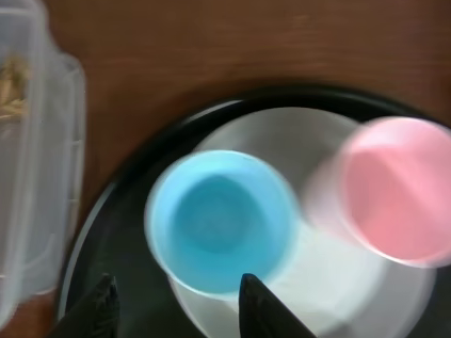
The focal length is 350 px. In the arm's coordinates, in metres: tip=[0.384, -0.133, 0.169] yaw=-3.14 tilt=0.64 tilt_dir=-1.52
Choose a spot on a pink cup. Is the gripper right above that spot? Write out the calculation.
Pink cup: pixel (400, 195)
Spot straight below the gripper: (185, 263)
Error right in the picture ~ 0.125 m
Error up in the picture ~ 0.040 m
Picture right, in the arm's axes = (cos(yaw), sin(yaw)) = (cos(-3.14), sin(-3.14)) = (-1.000, -0.002)
Picture up, in the arm's axes = (-sin(yaw), cos(yaw)) = (0.002, -1.000)
Move = error right * picture right + error up * picture up = 0.125 * (-1.000, -0.002) + 0.040 * (0.002, -1.000) = (-0.125, -0.040) m
Goal = tip + move = (0.384, -0.133) + (-0.125, -0.040) = (0.259, -0.173) m
Distance to move = sqrt((-0.125)**2 + (-0.040)**2) = 0.131 m
Lined up (within 0.02 m)? 0.131 >= 0.02, so no
